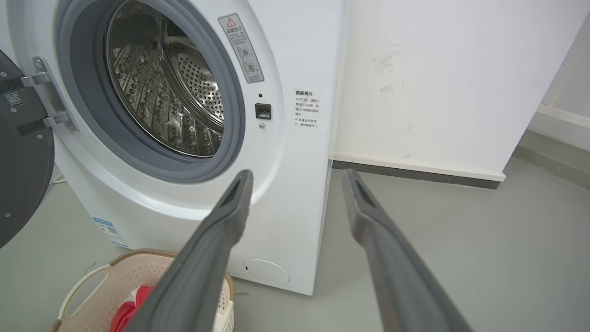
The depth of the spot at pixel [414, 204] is 851 millimeters.
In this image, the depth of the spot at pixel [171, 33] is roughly 629 millimeters.
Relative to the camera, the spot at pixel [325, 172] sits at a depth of 337 millimeters.
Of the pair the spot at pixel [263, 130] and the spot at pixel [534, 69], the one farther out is the spot at pixel [534, 69].
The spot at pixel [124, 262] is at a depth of 497 millimeters.
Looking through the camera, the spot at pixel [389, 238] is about 76 millimeters away.
